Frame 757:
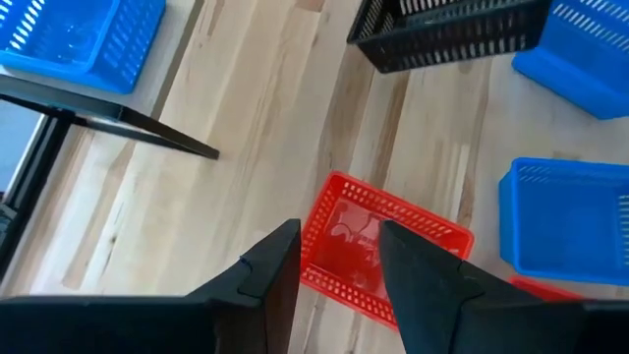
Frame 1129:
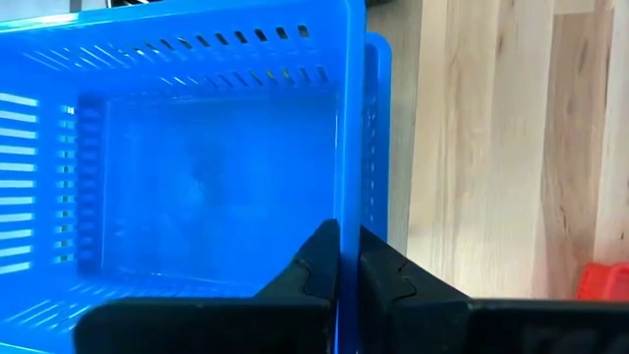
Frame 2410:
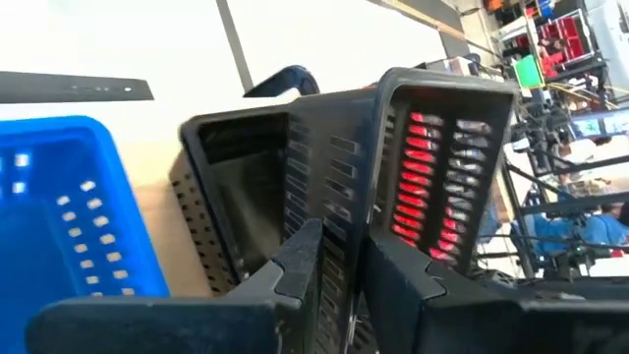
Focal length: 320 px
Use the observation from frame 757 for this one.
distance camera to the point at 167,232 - 0.380 metres
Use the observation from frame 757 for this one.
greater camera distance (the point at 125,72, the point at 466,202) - the point at 466,202
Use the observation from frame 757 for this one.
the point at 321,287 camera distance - 0.320 metres
